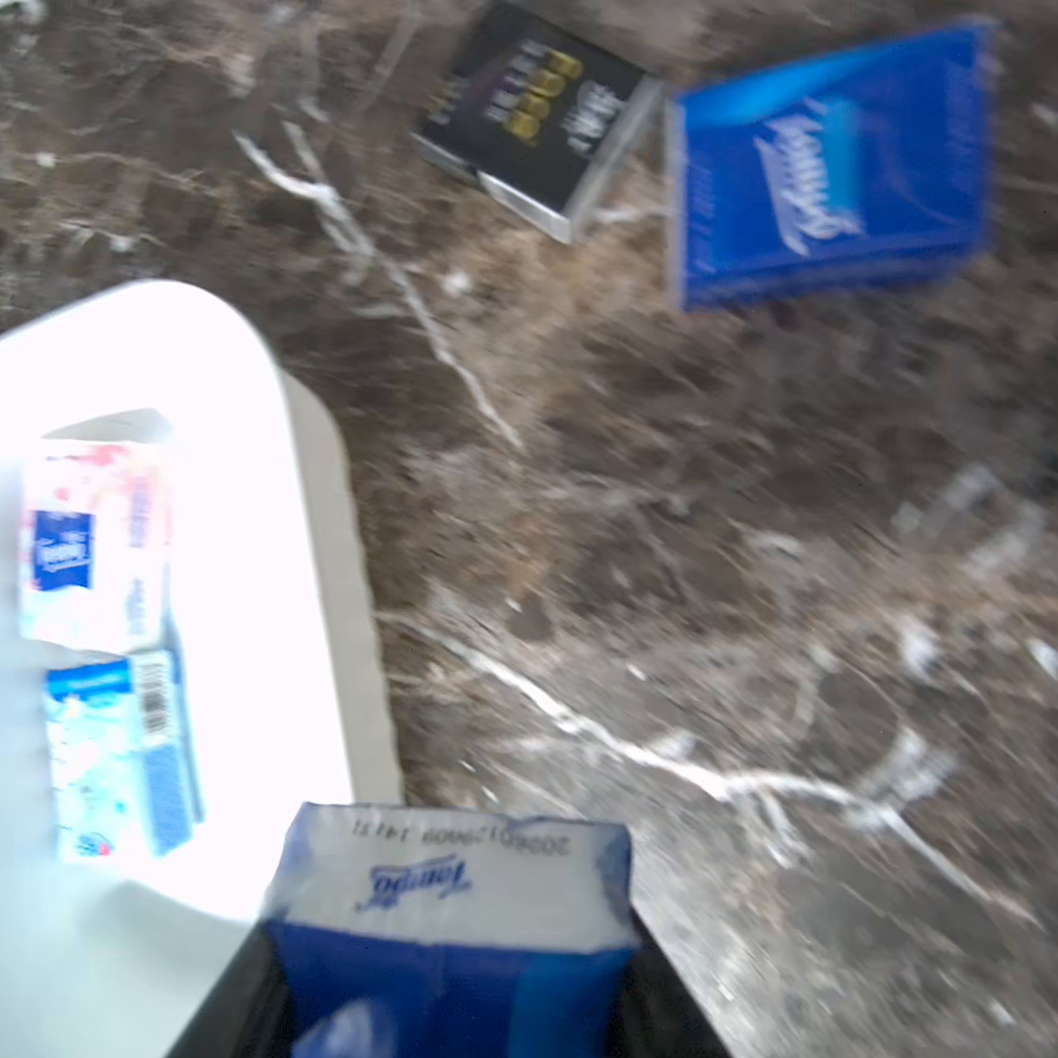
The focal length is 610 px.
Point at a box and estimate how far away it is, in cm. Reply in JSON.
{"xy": [537, 115], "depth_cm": 19.4}
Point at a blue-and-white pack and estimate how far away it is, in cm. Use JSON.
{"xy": [446, 924], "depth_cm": 6.6}
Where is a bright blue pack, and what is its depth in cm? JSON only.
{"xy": [827, 161], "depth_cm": 16.5}
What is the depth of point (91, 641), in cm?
23.2
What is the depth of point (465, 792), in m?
0.22
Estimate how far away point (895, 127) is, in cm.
16.0
